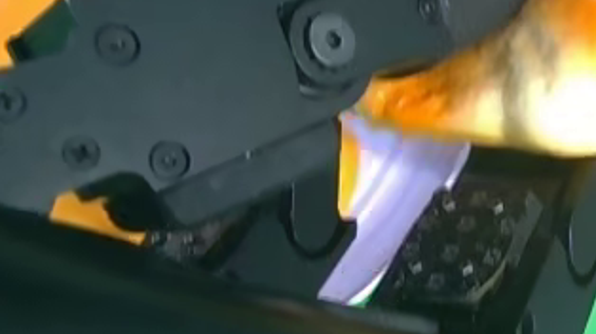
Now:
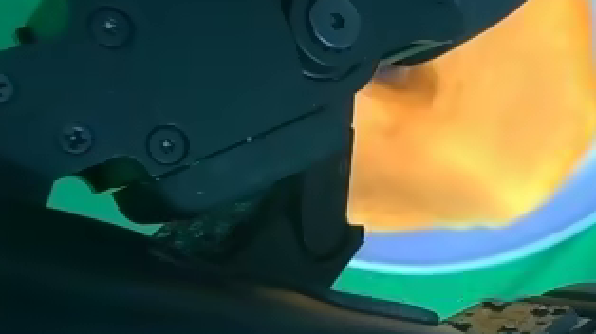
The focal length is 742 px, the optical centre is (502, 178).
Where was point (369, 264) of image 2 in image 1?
out of view
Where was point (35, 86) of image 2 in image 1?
on the gripper
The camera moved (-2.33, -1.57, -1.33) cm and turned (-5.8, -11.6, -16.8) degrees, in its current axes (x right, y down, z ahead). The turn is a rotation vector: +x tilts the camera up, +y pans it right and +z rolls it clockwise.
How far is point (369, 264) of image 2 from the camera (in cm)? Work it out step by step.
In image 1: out of view, so can't triangulate
Depth ~ 26.7 cm
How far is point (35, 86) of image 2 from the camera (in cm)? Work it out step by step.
In image 1: it moves with the camera, so can't triangulate
Depth ~ 8.1 cm
